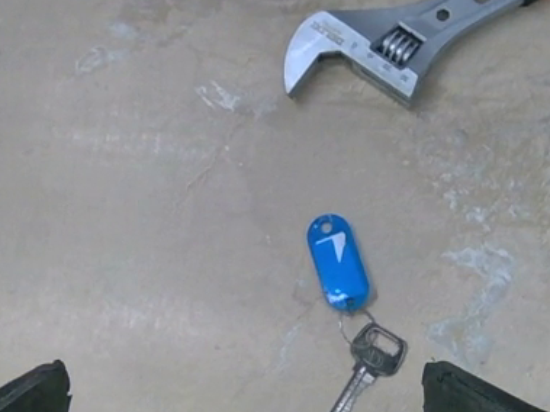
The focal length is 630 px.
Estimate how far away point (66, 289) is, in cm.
33.6
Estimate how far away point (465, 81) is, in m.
0.313
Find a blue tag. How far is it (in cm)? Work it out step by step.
Position in the image: (330, 237)
Endpoints: (323, 215), (353, 310)
Size in the image = √((353 - 323)² + (310 - 215)²) = 100 px
Real size ≈ 5.0 cm
Depth = focal length · real size / size in the image = 630 · 5.0 / 100 = 31.5 cm
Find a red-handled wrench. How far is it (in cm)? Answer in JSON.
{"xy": [389, 41], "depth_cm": 31.1}
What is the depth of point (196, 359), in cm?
31.7
